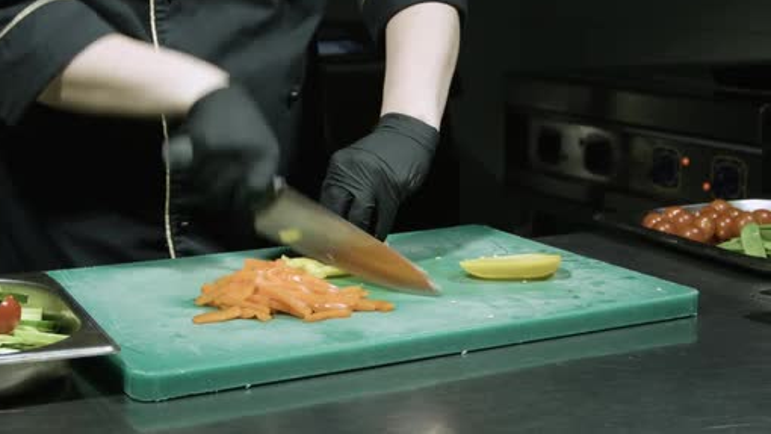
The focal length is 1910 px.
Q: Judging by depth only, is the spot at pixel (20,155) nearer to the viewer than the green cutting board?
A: No
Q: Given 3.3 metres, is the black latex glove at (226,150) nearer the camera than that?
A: Yes
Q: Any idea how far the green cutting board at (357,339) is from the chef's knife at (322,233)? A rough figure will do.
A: 0.2 metres
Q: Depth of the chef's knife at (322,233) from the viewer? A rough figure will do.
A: 1.9 metres
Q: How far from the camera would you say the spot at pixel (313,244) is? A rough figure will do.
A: 1.9 metres
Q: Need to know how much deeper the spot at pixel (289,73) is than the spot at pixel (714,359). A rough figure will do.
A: 0.5 metres
